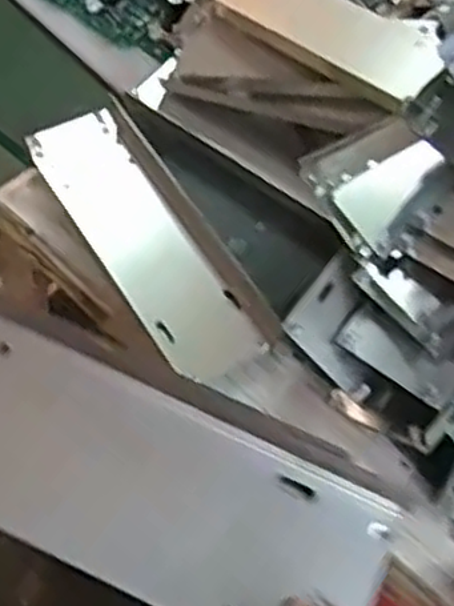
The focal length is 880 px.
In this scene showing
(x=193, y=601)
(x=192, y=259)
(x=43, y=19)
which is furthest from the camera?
(x=43, y=19)

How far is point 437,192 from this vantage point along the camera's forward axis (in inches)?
18.82

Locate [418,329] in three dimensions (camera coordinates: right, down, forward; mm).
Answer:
(98, 13, 464)

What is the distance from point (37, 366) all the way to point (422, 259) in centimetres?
23.2

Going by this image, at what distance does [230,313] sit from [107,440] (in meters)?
0.199

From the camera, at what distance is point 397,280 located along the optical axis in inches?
18.58

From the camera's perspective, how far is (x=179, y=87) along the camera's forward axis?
22.84 inches

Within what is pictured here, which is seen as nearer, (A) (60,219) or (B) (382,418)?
(B) (382,418)

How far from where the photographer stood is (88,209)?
1.699 ft

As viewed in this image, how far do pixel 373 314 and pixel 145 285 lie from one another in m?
0.128

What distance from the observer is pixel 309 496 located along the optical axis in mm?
308

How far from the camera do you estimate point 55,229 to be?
530 mm

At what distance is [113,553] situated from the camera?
30.2cm

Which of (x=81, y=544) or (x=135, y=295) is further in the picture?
(x=135, y=295)

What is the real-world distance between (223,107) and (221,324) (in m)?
0.166

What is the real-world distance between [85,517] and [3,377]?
0.057 metres

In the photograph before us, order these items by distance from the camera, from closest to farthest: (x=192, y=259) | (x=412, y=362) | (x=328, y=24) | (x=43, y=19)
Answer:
(x=412, y=362), (x=192, y=259), (x=328, y=24), (x=43, y=19)

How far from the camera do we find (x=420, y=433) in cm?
45.8

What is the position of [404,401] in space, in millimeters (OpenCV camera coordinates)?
(90, 50, 464)

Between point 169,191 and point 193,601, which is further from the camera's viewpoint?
point 169,191

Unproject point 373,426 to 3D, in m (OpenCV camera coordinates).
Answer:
(0.078, 0.066, 0.489)

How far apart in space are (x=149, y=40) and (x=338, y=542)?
1.658 feet

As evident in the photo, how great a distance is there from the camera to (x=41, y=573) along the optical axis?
118.2 centimetres
